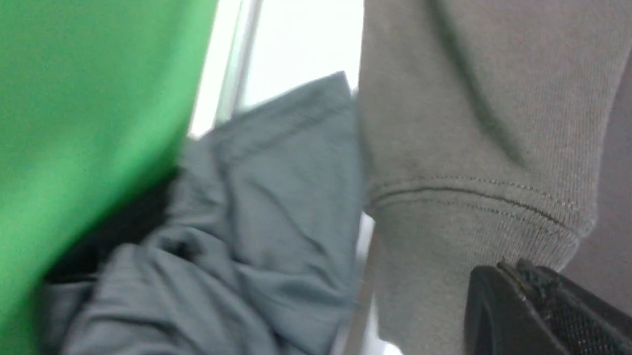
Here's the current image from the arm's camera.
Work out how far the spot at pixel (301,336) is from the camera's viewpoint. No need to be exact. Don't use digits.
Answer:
twenty-one centimetres
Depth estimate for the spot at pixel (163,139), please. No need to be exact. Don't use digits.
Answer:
twenty-three centimetres
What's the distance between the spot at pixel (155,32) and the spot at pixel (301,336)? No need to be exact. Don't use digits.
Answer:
fifteen centimetres
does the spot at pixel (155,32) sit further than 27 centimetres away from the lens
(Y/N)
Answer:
N
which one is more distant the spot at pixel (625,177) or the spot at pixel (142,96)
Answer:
the spot at pixel (142,96)
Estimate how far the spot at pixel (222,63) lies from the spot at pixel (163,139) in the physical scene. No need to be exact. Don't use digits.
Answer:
five centimetres
